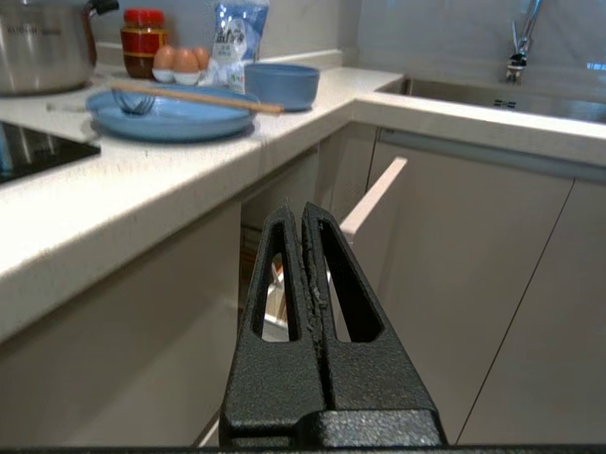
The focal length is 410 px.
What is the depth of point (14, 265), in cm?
22.7
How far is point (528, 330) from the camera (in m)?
0.771
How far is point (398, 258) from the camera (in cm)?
83.0
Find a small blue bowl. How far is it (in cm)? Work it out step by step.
Position in the image: (281, 84)
Edges: (245, 84), (317, 90)
Apparent span = √((317 − 245)² + (90 − 84)²) = 72 px
True span ≈ 10.4 cm
Distance from the camera = focal length × true span ÷ apparent span = 410 × 10.4 ÷ 72 = 59.2 cm
